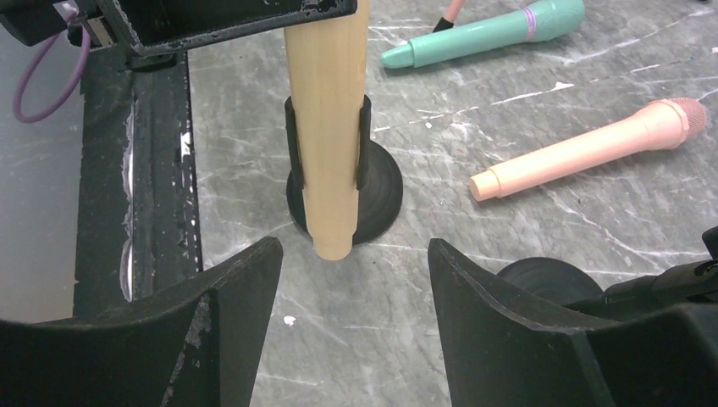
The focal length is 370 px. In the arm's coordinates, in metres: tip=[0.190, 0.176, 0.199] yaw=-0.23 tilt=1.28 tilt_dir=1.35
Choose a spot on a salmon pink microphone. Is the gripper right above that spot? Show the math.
Salmon pink microphone: at (669, 120)
Going straight down, the gripper lands at: (367, 311)
Offset right in the image ≈ 0.286 m
Offset up in the image ≈ 0.166 m
Image right, in the arm's axes = (cos(yaw), sin(yaw)) = (cos(-0.23), sin(-0.23)) = (0.974, -0.228)
Image up, in the arm's axes = (-sin(yaw), cos(yaw)) = (0.228, 0.974)
Move = offset right × image right + offset up × image up = 0.286 × (0.974, -0.228) + 0.166 × (0.228, 0.974) = (0.316, 0.096) m
Goal = tip + move = (0.190, 0.176) + (0.316, 0.096) = (0.506, 0.272) m
Distance to move = √(0.316² + 0.096²) = 0.330 m
Lined up (within 0.02 m)? 0.330 ≥ 0.02, so no
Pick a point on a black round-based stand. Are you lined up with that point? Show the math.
Black round-based stand: at (547, 277)
Going straight down, the gripper lands at: (367, 311)
Offset right in the image ≈ 0.157 m
Offset up in the image ≈ 0.026 m
Image right, in the arm's axes = (cos(yaw), sin(yaw)) = (cos(-0.23), sin(-0.23)) = (0.974, -0.228)
Image up, in the arm's axes = (-sin(yaw), cos(yaw)) = (0.228, 0.974)
Move = offset right × image right + offset up × image up = 0.157 × (0.974, -0.228) + 0.026 × (0.228, 0.974) = (0.159, -0.010) m
Goal = tip + move = (0.190, 0.176) + (0.159, -0.010) = (0.349, 0.166) m
Distance to move = √(0.159² + (-0.010)²) = 0.159 m
Lined up (within 0.02 m)? 0.159 ≥ 0.02, so no
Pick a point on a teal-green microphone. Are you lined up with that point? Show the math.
Teal-green microphone: at (542, 25)
Going straight down, the gripper lands at: (367, 311)
Offset right in the image ≈ 0.196 m
Offset up in the image ≈ 0.304 m
Image right, in the arm's axes = (cos(yaw), sin(yaw)) = (cos(-0.23), sin(-0.23)) = (0.974, -0.228)
Image up, in the arm's axes = (-sin(yaw), cos(yaw)) = (0.228, 0.974)
Move = offset right × image right + offset up × image up = 0.196 × (0.974, -0.228) + 0.304 × (0.228, 0.974) = (0.260, 0.251) m
Goal = tip + move = (0.190, 0.176) + (0.260, 0.251) = (0.450, 0.427) m
Distance to move = √(0.260² + 0.251²) = 0.361 m
Lined up (within 0.02 m)? 0.361 ≥ 0.02, so no
